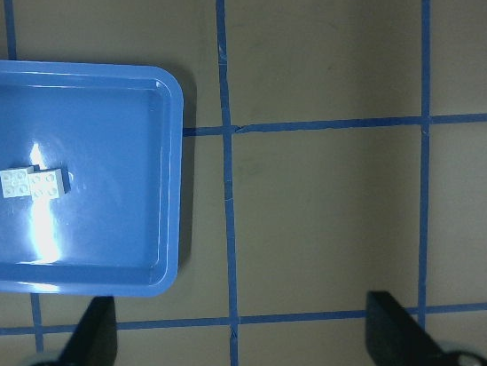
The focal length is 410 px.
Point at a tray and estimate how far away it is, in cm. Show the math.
Location: (99, 118)
Endpoints: (46, 293), (53, 62)
Size in the image = √((53 − 46)² + (293 − 62)²) = 231 px
True size ≈ 26.5 cm
Distance from the camera = focal length × true size / size in the image = 410 × 26.5 / 231 = 47.0 cm
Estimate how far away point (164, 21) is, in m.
0.477
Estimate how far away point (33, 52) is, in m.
0.480
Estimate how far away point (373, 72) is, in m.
0.486
